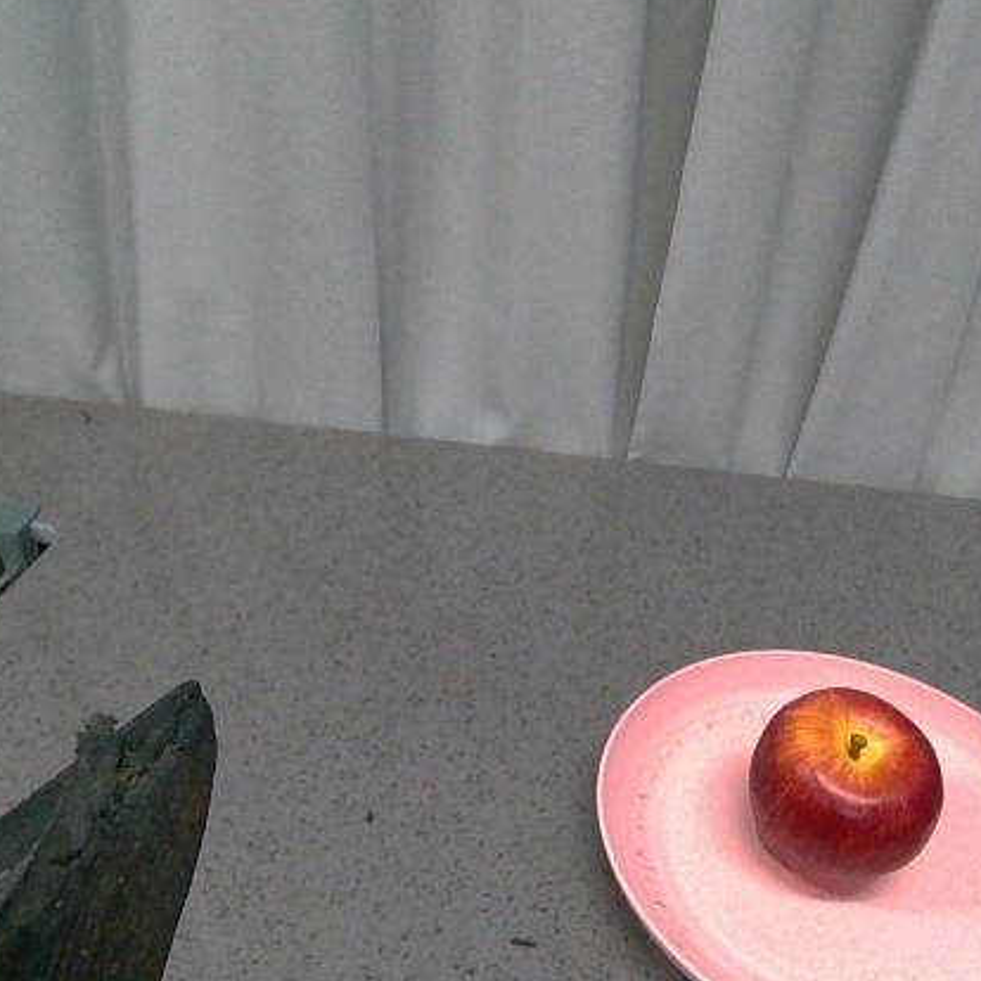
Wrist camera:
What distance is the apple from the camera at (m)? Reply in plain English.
Its depth is about 0.384 m.
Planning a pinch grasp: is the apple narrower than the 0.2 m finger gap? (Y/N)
Y.
